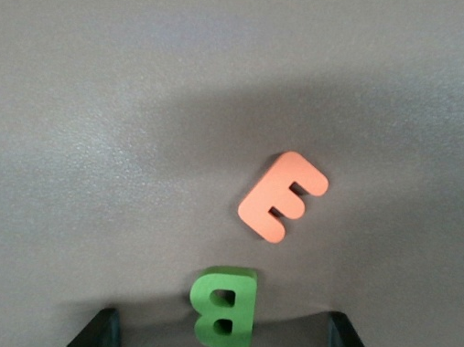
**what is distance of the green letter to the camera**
~14.5 centimetres

